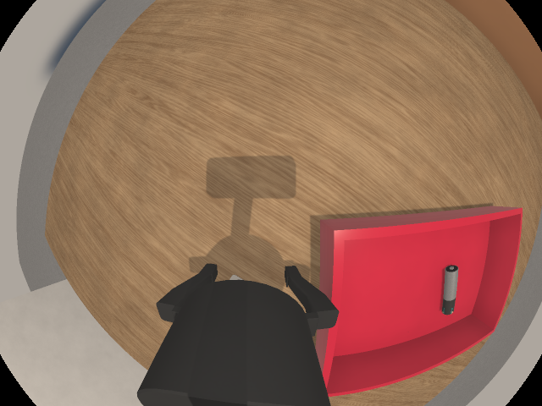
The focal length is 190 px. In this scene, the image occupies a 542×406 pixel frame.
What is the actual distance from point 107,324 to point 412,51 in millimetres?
670

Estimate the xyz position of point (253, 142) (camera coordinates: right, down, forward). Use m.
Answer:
(-0.017, -0.058, 0.179)

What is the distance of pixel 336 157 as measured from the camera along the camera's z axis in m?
0.172

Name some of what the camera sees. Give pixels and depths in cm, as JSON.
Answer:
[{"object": "battery", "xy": [450, 289], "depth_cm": 14.1}, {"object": "bin", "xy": [411, 291], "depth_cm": 16.2}]

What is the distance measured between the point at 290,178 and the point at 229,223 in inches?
2.85

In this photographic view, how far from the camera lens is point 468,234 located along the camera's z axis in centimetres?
15.0

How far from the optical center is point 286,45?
17.3cm

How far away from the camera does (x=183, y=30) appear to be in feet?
0.613

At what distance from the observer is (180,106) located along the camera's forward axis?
188 mm

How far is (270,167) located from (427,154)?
175 mm

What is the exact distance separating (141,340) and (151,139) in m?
0.309

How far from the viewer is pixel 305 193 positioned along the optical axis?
176 millimetres

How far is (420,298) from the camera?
0.160 meters

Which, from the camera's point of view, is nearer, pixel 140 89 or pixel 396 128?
pixel 396 128

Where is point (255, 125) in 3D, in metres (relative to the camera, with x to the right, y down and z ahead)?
(-0.015, -0.076, 0.179)

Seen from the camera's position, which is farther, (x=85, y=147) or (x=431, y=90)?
(x=85, y=147)

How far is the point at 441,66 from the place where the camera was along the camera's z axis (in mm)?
148
